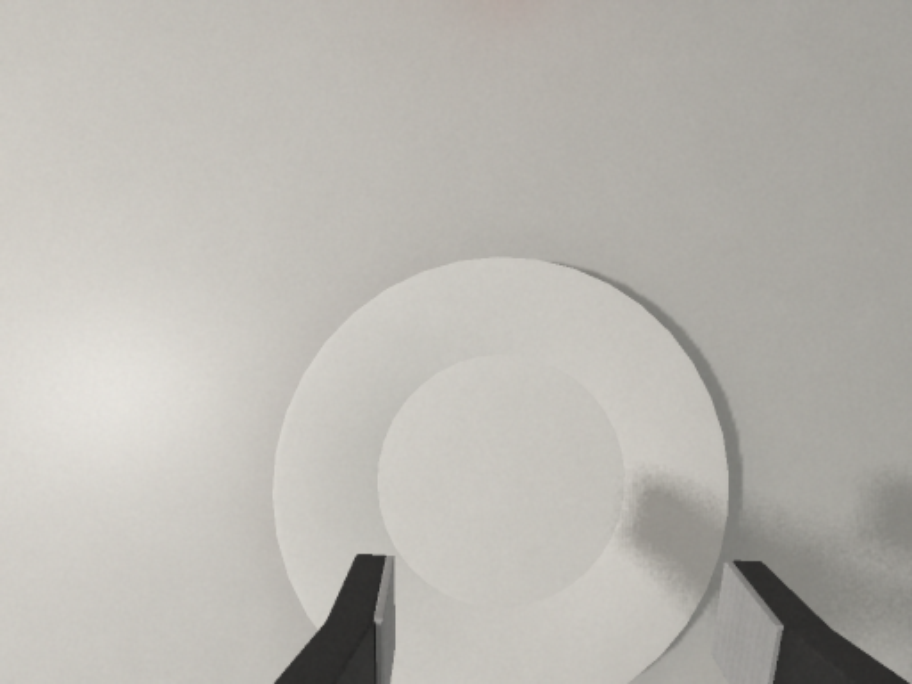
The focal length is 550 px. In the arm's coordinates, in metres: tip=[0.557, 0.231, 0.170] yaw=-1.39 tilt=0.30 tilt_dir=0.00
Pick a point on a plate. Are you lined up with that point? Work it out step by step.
Plate: pixel (506, 474)
Where the gripper would land: (490, 493)
Offset right in the picture: about 0.008 m
Offset up in the picture: about 0.009 m
Picture right, in the arm's axes = (cos(yaw), sin(yaw)) = (cos(-1.39), sin(-1.39)) = (0.180, -0.984)
Picture up, in the arm's axes = (-sin(yaw), cos(yaw)) = (0.984, 0.180)
Move = offset right * picture right + offset up * picture up = 0.008 * (0.180, -0.984) + 0.009 * (0.984, 0.180) = (0.010, -0.006) m
Target = tip + move = (0.557, 0.231) + (0.010, -0.006) = (0.567, 0.225) m
Length of the move = sqrt(0.010^2 + (-0.006)^2) = 0.012 m
Lined up (within 0.02 m)? 0.012 < 0.02, so yes
